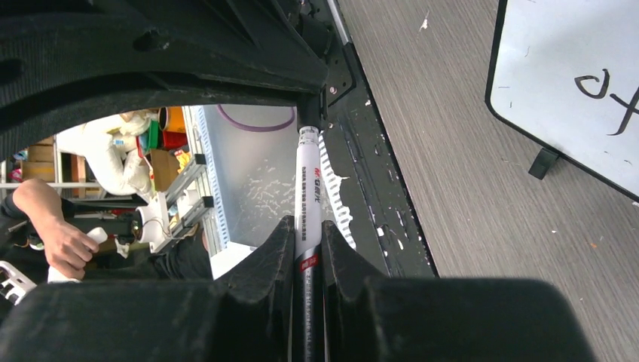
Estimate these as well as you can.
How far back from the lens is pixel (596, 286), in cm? 27.8 cm
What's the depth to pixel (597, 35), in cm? 19.2 cm
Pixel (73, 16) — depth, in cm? 6.8 cm
